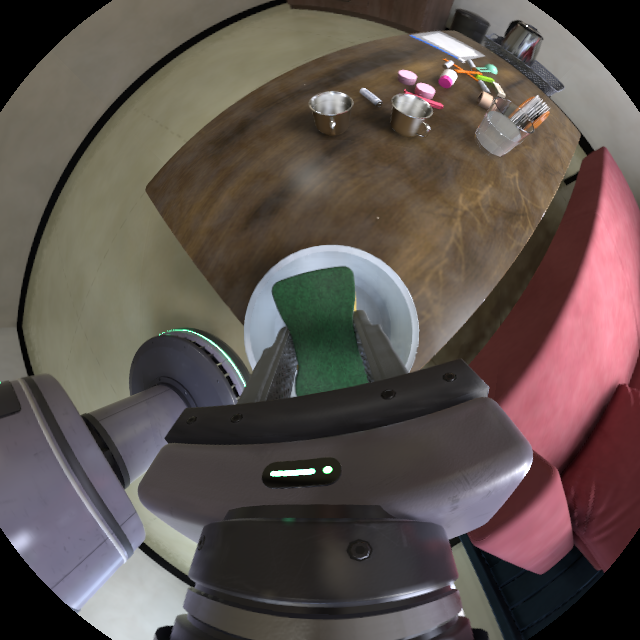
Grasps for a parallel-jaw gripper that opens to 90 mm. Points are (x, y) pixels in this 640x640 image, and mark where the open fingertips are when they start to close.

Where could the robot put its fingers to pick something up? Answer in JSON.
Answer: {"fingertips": [[483, 106], [526, 144]]}

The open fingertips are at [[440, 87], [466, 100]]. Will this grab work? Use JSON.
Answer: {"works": false, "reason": "slips"}

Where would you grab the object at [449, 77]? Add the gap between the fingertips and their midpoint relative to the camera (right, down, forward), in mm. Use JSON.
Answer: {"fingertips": [[435, 76], [457, 87]], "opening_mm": 51, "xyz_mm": [262, -492, 234]}

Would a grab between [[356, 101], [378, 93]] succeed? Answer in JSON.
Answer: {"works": true}

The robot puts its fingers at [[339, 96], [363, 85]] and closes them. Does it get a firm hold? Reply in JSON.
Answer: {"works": false, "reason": "misses"}

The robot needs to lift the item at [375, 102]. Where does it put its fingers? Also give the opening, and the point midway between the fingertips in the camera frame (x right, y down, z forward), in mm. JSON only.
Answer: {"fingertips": [[360, 107], [382, 95]], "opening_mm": 62, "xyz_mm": [89, -373, 257]}

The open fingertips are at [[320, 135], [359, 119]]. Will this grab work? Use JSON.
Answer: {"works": true}

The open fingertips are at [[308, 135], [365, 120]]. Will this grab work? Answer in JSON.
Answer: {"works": true}

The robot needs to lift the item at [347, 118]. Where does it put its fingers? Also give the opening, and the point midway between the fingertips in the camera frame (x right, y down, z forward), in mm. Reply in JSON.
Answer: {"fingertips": [[308, 128], [355, 129]], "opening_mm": 66, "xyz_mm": [17, -271, 245]}

